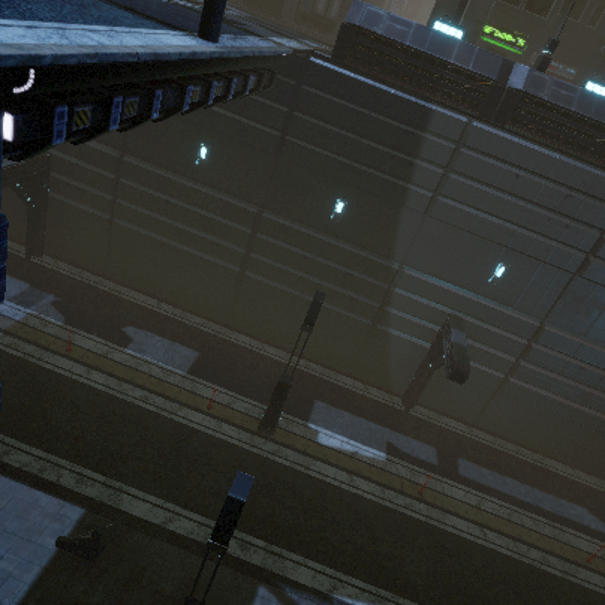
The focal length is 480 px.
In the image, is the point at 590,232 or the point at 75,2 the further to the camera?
the point at 590,232

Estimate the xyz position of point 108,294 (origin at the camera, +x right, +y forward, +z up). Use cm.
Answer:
(-838, 2143, 46)

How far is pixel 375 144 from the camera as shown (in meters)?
16.6

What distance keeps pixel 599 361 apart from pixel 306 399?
11806 mm

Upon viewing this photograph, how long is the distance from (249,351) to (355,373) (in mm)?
4863

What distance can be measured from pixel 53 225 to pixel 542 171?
66.1 ft

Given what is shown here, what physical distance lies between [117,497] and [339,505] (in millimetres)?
6825

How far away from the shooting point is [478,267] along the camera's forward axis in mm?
18108

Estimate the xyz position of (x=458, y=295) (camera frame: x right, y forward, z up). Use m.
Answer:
(6.22, 18.64, 0.32)

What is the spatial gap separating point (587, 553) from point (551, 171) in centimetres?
1399

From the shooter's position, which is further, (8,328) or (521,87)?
(8,328)

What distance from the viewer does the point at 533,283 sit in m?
17.9

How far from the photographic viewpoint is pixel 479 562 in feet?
53.0

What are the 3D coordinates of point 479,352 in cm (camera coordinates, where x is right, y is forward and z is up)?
(738, 1963, -201)

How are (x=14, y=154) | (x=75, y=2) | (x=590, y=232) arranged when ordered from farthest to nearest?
(x=590, y=232), (x=75, y=2), (x=14, y=154)

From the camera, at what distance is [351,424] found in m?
19.5

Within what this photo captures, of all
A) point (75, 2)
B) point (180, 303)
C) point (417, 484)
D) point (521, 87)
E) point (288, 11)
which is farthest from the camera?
point (288, 11)

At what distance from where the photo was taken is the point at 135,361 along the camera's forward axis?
18732 mm

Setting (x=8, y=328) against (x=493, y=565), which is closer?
(x=493, y=565)

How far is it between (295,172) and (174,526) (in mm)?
12263

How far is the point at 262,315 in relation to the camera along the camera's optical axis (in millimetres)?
21411

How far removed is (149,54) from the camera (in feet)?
21.7

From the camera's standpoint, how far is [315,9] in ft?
82.3
